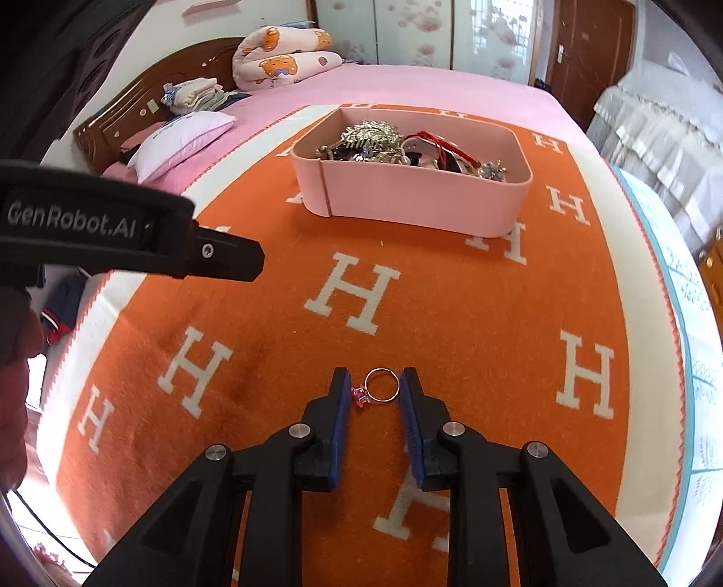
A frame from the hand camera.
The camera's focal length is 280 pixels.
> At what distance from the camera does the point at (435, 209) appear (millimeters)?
About 172 mm from the camera.
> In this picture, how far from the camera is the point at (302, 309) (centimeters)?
The depth is 15.7 cm.
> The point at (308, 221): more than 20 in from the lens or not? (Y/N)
N
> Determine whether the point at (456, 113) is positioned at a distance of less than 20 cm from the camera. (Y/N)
N
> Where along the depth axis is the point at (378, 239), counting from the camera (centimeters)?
The point at (378, 239) sits about 18.4 cm away.
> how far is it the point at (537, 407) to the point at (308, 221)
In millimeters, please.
Roughly 194 mm.
